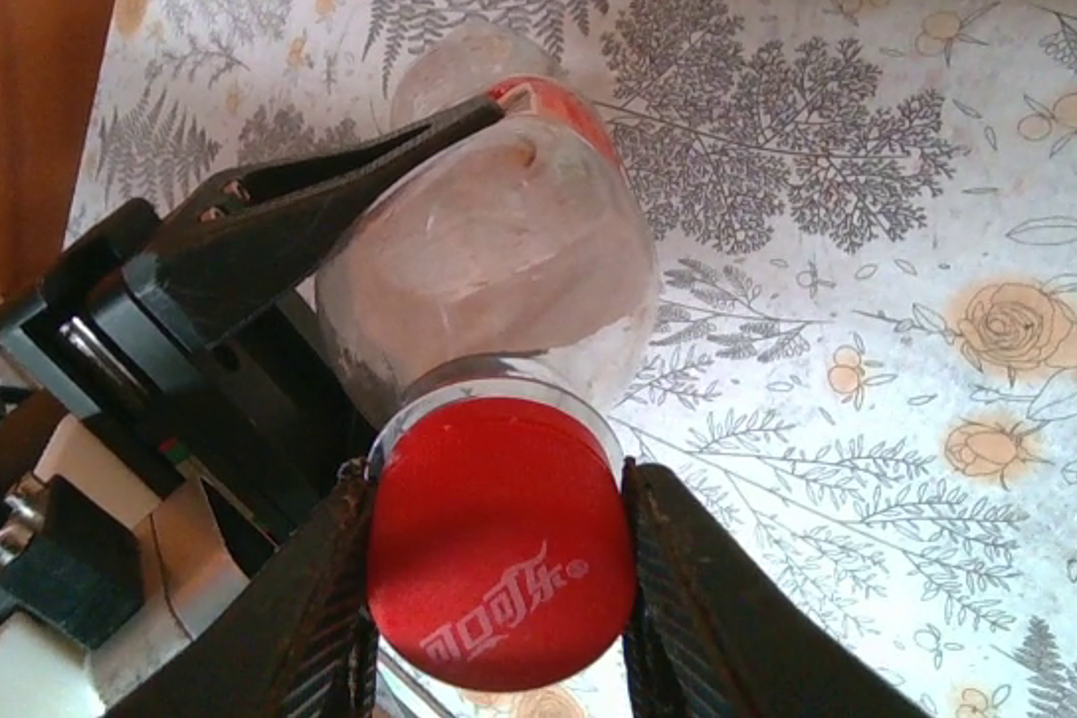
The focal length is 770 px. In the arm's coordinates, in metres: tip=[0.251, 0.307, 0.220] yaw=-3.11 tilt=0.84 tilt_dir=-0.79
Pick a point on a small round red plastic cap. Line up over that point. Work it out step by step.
Small round red plastic cap: pixel (501, 562)
Going straight down, the gripper lands at: (496, 510)
Offset right in the picture ≈ 0.010 m
Offset up in the picture ≈ -0.002 m
Picture right, in the arm's axes = (cos(yaw), sin(yaw)) = (cos(-3.11), sin(-3.11)) = (-1.000, -0.032)
Picture up, in the arm's axes = (-sin(yaw), cos(yaw)) = (0.032, -1.000)
Move = offset right × picture right + offset up × picture up = 0.010 × (-1.000, -0.032) + (-0.002) × (0.032, -1.000) = (-0.010, 0.002) m
Target = tip + move = (0.251, 0.307) + (-0.010, 0.002) = (0.241, 0.309) m
Distance to move = √((-0.010)² + 0.002²) = 0.010 m
Lined up before moving (within 0.02 m)? 0.010 < 0.02, so yes
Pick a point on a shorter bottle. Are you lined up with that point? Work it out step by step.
Shorter bottle: pixel (488, 299)
Going straight down, the gripper lands at: (496, 510)
Offset right in the picture ≈ -0.022 m
Offset up in the picture ≈ 0.028 m
Picture right, in the arm's axes = (cos(yaw), sin(yaw)) = (cos(-3.11), sin(-3.11)) = (-1.000, -0.032)
Picture up, in the arm's axes = (-sin(yaw), cos(yaw)) = (0.032, -1.000)
Move = offset right × picture right + offset up × picture up = -0.022 × (-1.000, -0.032) + 0.028 × (0.032, -1.000) = (0.023, -0.027) m
Target = tip + move = (0.251, 0.307) + (0.023, -0.027) = (0.274, 0.280) m
Distance to move = √(0.023² + (-0.027)²) = 0.035 m
Lined up (within 0.02 m)? 0.035 ≥ 0.02, so no
